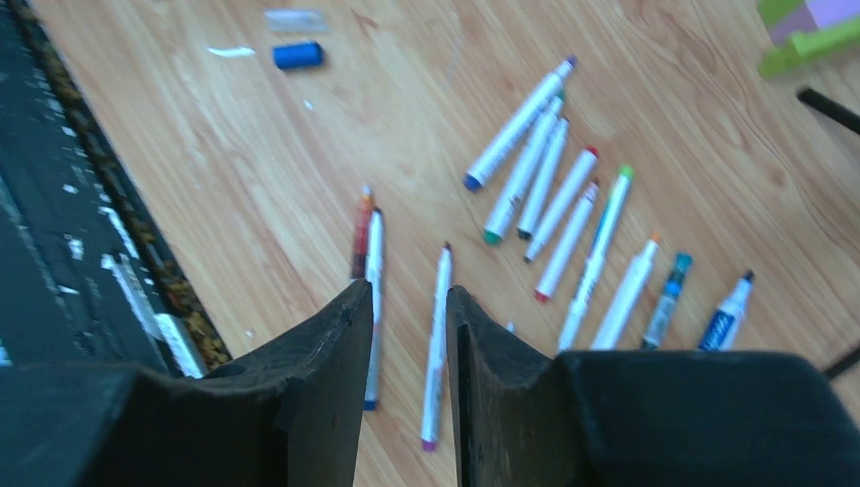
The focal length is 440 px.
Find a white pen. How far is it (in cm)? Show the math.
Pixel: (446, 263)
Endpoints: (428, 451), (447, 243)
Span in pixels = sqrt((447 - 428)^2 + (451 - 243)^2) = 209 px
Actual span ≈ 13.4 cm
Distance = focal length * actual span / span in pixels = 440 * 13.4 / 209 = 28.2 cm
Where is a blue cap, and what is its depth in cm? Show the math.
Pixel: (294, 56)
Endpoints: (273, 58), (322, 52)
Span in pixels = sqrt((322 - 273)^2 + (58 - 52)^2) = 49 px
Actual span ≈ 3.4 cm
Distance = focal length * actual span / span in pixels = 440 * 3.4 / 49 = 30.5 cm
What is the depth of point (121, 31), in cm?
31.9
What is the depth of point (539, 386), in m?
0.042
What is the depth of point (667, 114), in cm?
28.5
